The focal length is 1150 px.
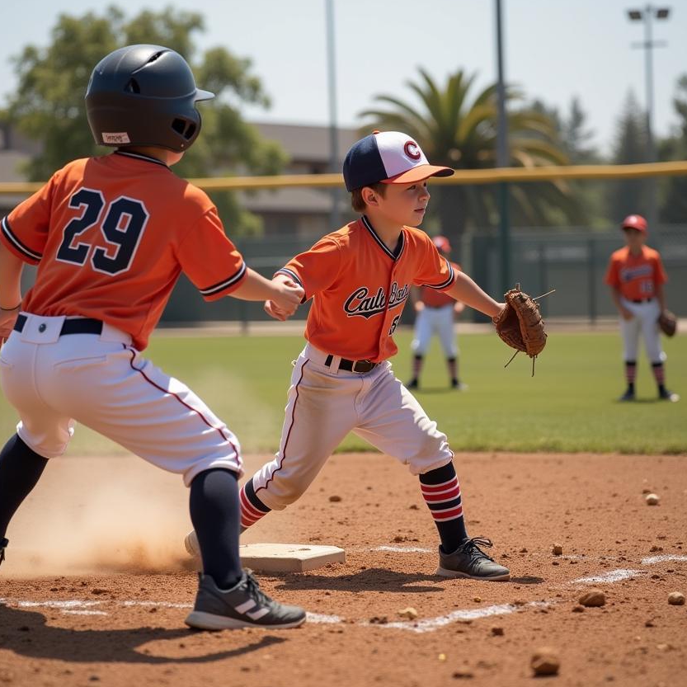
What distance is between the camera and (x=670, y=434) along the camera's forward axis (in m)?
8.67

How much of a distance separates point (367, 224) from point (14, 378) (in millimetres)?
1575

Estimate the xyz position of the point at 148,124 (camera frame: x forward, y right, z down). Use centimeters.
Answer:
(370, -63, -71)

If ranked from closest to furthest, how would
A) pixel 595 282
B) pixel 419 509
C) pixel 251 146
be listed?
pixel 419 509 → pixel 595 282 → pixel 251 146

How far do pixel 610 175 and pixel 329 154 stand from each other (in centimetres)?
3634

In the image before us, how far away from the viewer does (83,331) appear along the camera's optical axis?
354cm

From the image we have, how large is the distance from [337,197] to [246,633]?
33.2 meters

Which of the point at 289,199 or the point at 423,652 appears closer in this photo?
the point at 423,652

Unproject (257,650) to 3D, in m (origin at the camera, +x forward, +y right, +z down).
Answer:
(3.37, -0.25, 0.90)

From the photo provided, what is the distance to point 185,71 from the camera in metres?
3.81

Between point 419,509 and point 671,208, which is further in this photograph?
point 671,208

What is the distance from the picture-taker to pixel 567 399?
37.6ft

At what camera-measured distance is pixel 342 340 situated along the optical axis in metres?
4.49

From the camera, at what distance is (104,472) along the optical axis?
750cm

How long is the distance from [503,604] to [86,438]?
6.31m

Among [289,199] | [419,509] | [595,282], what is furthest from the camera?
[289,199]

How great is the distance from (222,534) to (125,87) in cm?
146

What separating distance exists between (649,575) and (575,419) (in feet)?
17.9

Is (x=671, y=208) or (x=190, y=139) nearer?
(x=190, y=139)

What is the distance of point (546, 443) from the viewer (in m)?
8.31

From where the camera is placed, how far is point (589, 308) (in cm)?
2761

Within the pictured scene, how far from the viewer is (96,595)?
422 cm

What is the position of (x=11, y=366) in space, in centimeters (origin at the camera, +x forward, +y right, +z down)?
(362, -105, 7)
